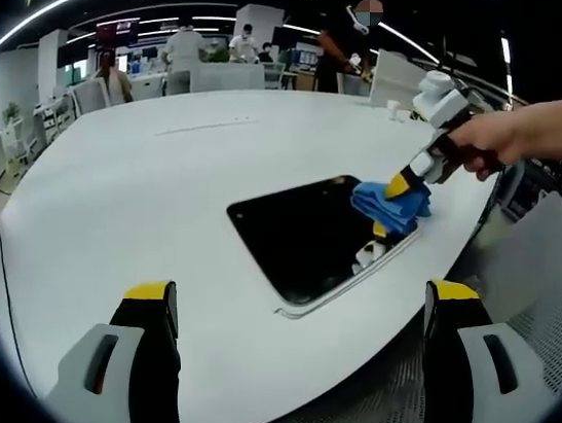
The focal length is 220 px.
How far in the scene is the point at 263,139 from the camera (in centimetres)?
52.4

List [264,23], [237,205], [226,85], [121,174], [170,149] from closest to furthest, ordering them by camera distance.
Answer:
[237,205] < [121,174] < [170,149] < [226,85] < [264,23]

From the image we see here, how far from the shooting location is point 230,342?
159mm

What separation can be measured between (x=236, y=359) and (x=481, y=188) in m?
0.736

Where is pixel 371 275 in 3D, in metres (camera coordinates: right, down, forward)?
(0.100, 0.073, 0.222)

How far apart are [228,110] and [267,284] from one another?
0.717m

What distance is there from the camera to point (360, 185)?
0.316 m

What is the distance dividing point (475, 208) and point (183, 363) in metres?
0.587

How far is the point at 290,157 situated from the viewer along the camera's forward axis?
443 mm

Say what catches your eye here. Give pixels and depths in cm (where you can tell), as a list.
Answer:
- round white table (145, 188): 31.7 cm
- mesh chair (535, 302)
- blue cleaning cloth (389, 206): 27.7 cm
- dark rectangular mirror (299, 240)

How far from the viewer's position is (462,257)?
240 mm

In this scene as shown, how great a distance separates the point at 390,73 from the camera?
1.098m

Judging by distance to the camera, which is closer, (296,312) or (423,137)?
(296,312)

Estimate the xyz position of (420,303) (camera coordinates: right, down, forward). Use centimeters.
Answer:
(15.2, 10.5, 19.0)

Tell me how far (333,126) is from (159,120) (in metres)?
0.611

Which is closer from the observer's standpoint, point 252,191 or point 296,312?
point 296,312

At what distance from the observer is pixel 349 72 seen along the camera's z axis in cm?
154.3

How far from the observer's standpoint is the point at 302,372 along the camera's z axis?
0.142 meters
